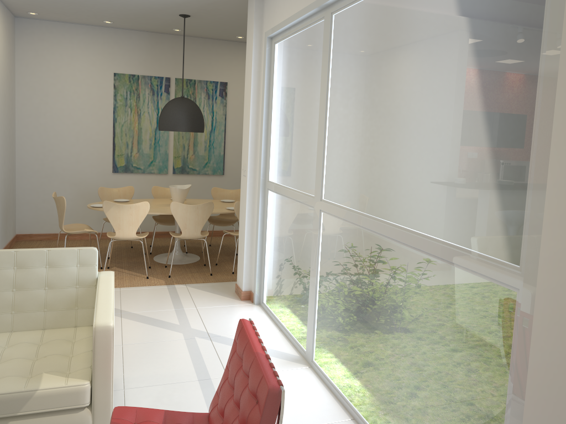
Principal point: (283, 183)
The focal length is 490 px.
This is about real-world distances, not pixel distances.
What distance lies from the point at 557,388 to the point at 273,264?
3166 mm

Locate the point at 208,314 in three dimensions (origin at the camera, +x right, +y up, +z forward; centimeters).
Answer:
(-70, -125, 462)

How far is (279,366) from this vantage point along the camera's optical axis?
3663mm

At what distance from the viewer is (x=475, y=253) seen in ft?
6.71

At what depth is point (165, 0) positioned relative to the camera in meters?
5.60

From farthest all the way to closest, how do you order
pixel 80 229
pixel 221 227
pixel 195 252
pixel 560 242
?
pixel 221 227
pixel 195 252
pixel 80 229
pixel 560 242

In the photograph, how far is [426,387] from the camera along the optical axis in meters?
2.36

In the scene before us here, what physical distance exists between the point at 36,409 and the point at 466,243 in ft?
7.14

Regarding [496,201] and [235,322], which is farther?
[235,322]

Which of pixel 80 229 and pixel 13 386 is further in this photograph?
pixel 80 229

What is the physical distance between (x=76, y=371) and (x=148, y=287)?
2769 millimetres

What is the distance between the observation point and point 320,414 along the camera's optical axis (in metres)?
3.05

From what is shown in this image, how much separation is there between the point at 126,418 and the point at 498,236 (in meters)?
1.83

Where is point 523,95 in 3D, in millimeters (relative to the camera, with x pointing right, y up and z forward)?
(897, 326, 1822)

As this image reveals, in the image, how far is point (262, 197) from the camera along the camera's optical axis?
4853 mm

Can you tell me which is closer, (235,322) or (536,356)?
(536,356)

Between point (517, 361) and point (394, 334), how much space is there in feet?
3.05

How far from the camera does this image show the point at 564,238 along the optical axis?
1.57m

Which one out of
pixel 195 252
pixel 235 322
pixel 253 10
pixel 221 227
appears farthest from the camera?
pixel 221 227

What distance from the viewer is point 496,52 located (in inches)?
76.9

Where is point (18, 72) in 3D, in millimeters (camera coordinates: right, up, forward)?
(-3745, 1567, 6929)

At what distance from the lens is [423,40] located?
242cm

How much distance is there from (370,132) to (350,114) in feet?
0.98
